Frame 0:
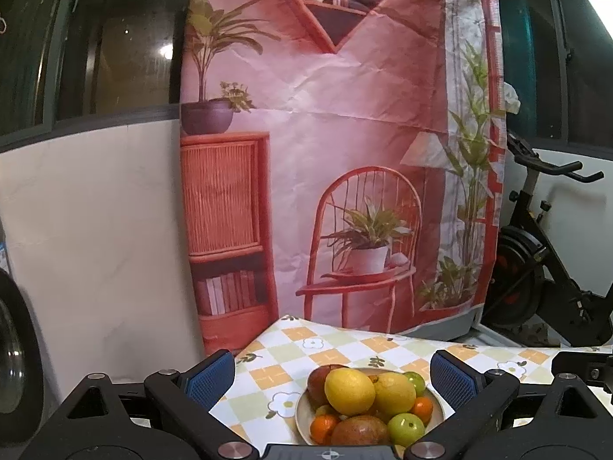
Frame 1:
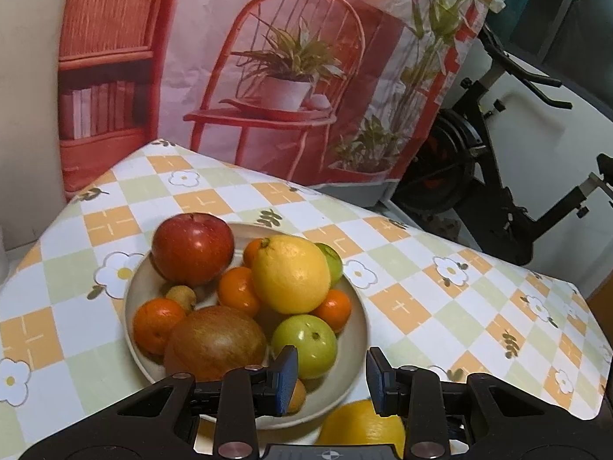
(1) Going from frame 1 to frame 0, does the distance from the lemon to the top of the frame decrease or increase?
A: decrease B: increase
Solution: B
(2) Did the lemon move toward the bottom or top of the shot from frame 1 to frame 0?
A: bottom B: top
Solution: A
